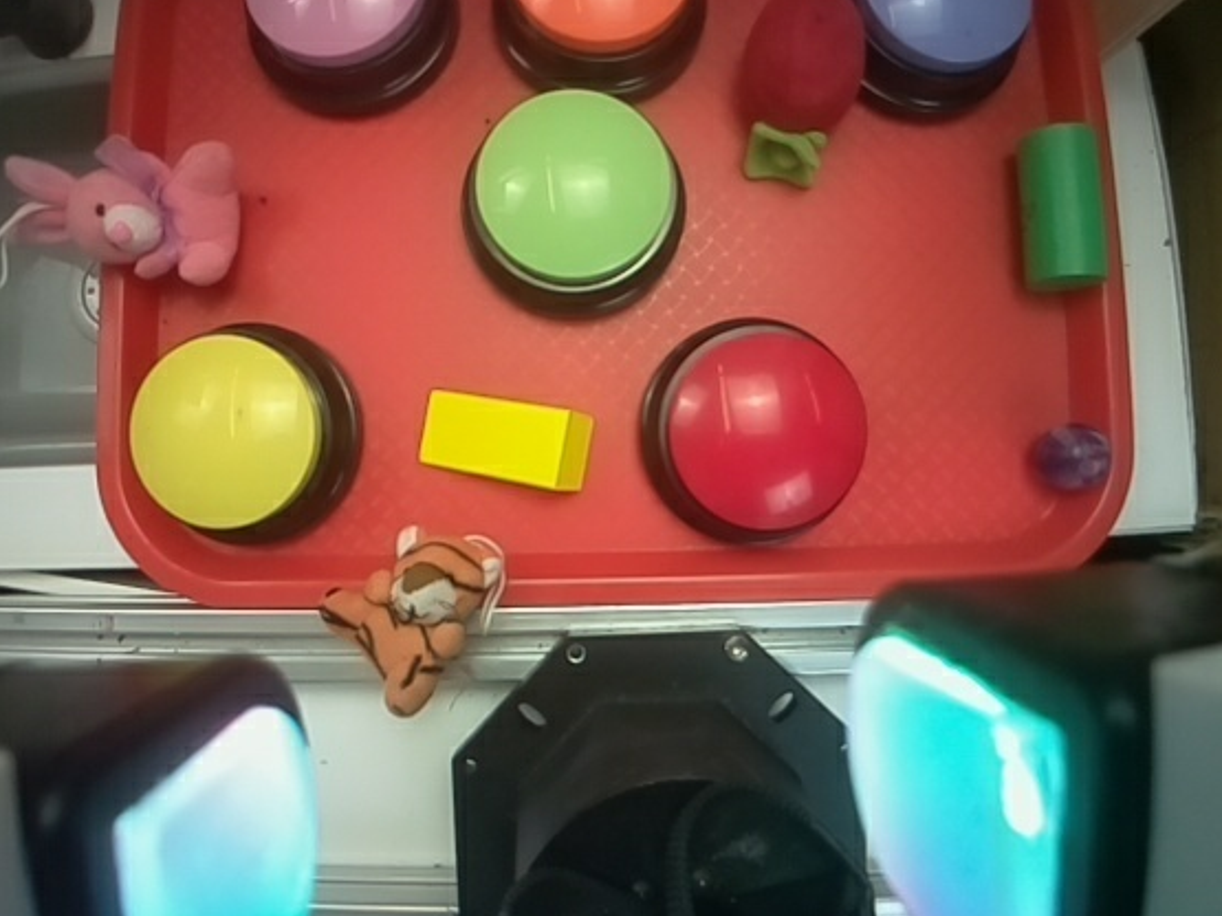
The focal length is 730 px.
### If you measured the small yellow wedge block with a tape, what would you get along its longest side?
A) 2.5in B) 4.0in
A) 2.5in

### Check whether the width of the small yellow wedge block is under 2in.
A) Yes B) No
A) Yes

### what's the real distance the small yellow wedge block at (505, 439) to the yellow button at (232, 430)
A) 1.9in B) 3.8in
B) 3.8in

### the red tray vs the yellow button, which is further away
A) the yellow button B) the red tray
B) the red tray

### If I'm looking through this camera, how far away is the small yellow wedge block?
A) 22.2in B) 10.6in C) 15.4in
B) 10.6in

